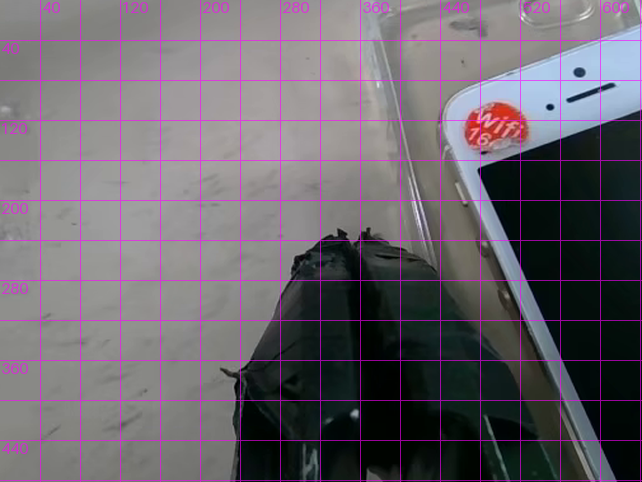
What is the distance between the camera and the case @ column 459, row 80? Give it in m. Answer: Approximately 0.107 meters
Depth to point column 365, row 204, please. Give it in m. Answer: Approximately 0.102 meters
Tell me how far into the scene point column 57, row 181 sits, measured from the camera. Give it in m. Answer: Approximately 0.108 meters
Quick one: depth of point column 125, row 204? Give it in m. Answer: Approximately 0.106 meters
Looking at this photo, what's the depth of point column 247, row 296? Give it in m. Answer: Approximately 0.100 meters
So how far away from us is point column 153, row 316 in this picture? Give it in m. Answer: Approximately 0.100 meters
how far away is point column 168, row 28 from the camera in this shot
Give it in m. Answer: Approximately 0.115 meters
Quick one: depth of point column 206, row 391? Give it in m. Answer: Approximately 0.096 meters
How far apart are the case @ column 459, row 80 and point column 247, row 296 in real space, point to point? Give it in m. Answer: Approximately 0.063 meters
